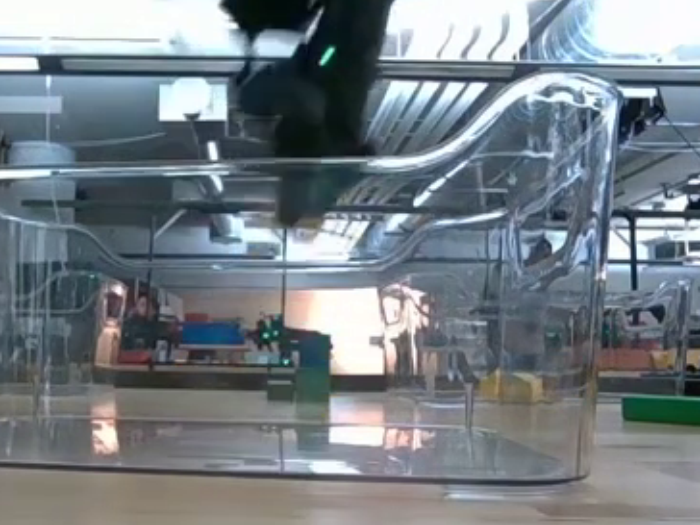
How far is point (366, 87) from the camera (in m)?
0.489
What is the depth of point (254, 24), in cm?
52.1
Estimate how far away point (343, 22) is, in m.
0.473
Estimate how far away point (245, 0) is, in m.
0.504
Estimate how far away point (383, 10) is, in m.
0.479
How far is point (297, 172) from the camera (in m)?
0.488
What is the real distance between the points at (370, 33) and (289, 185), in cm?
12.9
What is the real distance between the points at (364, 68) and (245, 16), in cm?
11.2
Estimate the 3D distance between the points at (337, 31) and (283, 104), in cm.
9.9
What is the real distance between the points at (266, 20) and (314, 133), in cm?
12.2
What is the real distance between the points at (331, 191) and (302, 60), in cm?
10.6
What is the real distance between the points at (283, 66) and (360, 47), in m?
0.065
